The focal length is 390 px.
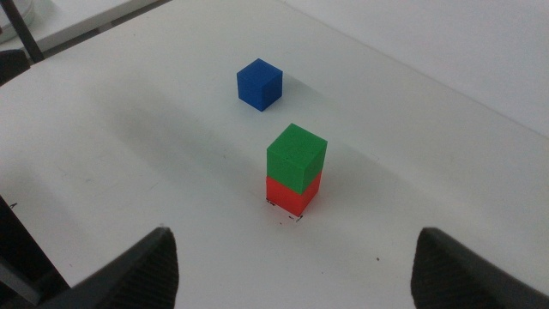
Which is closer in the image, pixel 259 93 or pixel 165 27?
pixel 259 93

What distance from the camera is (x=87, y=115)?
0.591 metres

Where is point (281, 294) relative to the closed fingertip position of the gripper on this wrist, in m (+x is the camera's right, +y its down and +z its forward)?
(0.007, 0.121, 0.310)

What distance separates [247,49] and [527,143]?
0.483 meters

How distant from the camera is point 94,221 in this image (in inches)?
18.89

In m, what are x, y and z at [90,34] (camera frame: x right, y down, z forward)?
(-0.354, -0.242, 0.773)

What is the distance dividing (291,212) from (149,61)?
0.381 meters

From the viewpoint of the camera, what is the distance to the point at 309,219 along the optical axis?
49.1 centimetres

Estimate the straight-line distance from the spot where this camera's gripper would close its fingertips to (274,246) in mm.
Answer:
354

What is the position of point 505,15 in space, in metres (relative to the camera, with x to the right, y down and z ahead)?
(0.321, -0.190, 0.526)

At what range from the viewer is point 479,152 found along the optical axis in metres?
0.580

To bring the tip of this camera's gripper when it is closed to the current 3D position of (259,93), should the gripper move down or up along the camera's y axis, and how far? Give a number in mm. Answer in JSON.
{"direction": "up", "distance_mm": 126}

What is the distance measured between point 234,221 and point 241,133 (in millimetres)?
150

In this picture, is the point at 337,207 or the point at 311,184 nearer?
the point at 311,184

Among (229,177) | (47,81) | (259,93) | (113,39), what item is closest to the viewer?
(229,177)

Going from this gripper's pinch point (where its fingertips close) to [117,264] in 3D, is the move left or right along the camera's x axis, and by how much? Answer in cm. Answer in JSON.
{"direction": "left", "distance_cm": 4.3}

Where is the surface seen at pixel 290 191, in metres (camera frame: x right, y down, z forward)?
(0.026, 0.042, 0.457)

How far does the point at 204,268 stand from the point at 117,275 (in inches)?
14.80

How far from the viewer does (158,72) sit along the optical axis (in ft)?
2.161

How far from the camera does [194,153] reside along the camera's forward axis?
0.552 meters

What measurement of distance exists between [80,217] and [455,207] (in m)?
0.481

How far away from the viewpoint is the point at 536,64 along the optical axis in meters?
0.530

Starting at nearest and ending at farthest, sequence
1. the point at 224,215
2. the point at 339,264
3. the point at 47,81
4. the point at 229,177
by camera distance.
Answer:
the point at 339,264 → the point at 224,215 → the point at 229,177 → the point at 47,81

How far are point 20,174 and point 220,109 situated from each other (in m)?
0.288

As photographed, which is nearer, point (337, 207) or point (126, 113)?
point (337, 207)

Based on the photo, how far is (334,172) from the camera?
1.774 feet

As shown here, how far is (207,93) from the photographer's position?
631mm
